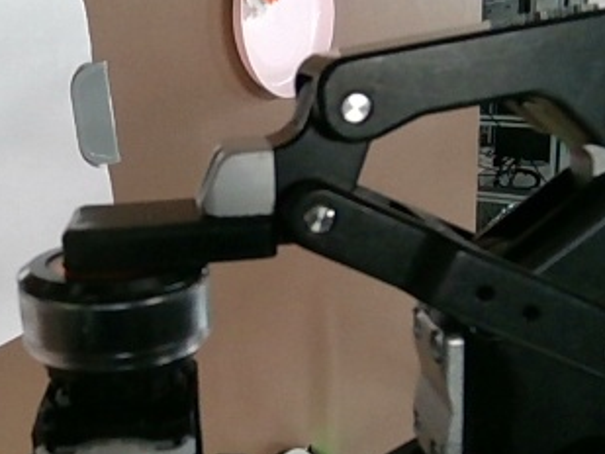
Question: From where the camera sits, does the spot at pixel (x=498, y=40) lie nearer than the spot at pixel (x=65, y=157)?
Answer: Yes.

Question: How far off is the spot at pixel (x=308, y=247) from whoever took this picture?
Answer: 14.9 centimetres.

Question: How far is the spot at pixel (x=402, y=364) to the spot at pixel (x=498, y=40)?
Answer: 117.5 centimetres.

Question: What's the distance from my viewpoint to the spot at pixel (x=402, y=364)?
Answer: 128.8 centimetres.

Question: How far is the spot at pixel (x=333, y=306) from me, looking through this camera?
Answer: 107.1 centimetres.

